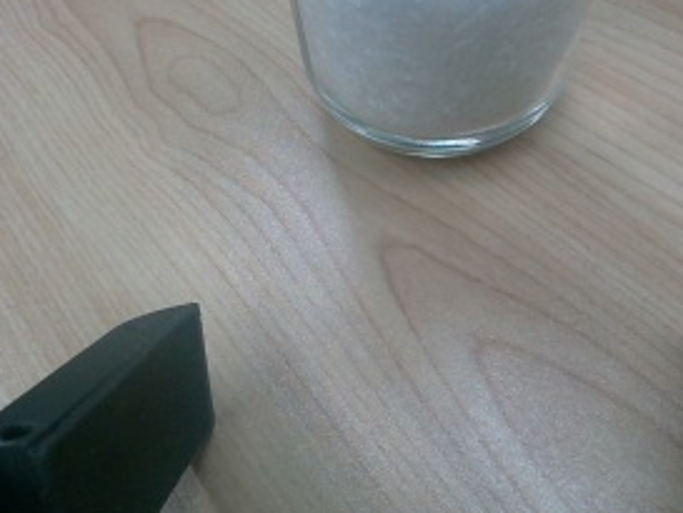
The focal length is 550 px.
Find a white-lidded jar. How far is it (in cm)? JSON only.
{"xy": [436, 61], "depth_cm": 8.3}
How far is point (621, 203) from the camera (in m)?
0.107
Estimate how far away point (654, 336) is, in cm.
9.4
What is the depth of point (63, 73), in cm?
12.3
